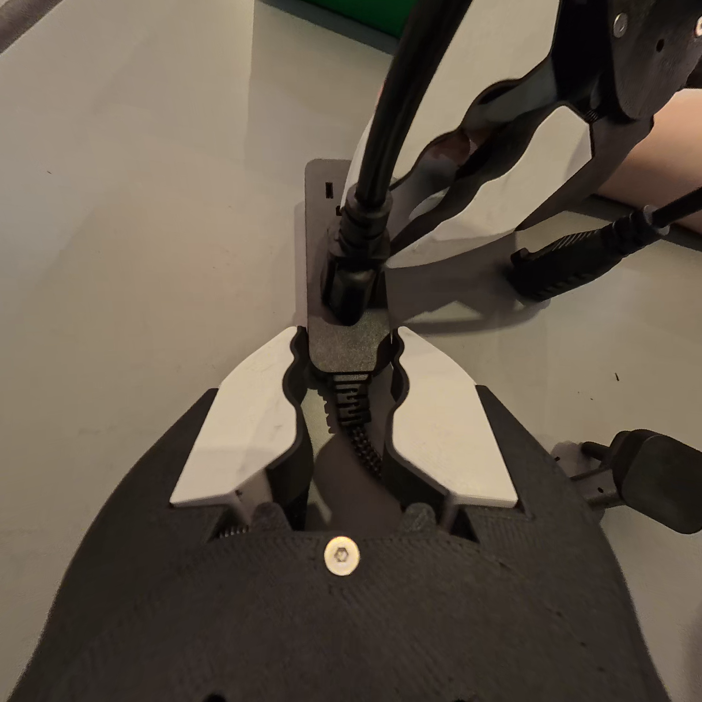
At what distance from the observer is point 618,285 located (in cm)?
20.5

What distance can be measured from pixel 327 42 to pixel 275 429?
304 mm

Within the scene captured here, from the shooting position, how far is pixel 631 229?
136 mm

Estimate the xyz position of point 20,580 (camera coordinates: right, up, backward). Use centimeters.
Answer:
(-12.2, -8.5, -10.9)

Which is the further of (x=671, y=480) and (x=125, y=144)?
(x=125, y=144)

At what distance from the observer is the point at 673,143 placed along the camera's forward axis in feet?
0.618

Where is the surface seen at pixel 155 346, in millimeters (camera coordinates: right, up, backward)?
(-94, 2, -142)

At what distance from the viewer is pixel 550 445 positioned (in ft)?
0.528

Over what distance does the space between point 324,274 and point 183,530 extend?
0.094 meters

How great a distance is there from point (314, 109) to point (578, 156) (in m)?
0.175

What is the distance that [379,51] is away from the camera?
239 mm

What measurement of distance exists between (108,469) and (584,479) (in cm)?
20.6

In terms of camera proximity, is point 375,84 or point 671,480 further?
point 375,84

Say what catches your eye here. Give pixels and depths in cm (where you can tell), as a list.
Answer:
- black power strip (319, 227): 14.5 cm
- thick cord (395, 106)
- black plug (351, 281): 10.8 cm

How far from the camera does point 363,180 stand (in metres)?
0.080

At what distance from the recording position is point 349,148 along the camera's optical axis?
20.2 centimetres

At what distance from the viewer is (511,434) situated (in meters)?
0.077

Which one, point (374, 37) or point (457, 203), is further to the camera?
point (374, 37)
